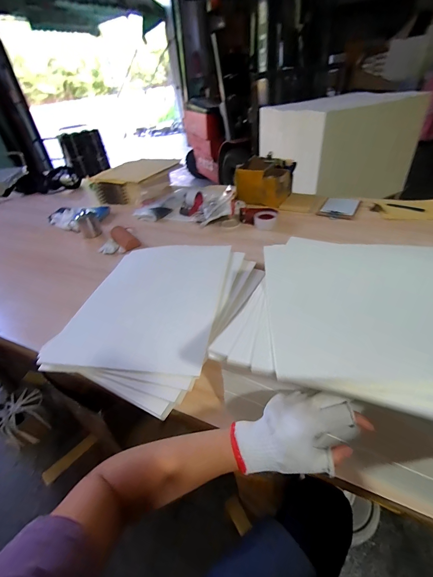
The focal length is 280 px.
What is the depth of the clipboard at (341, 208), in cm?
119.0
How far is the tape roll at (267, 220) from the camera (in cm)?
113.0
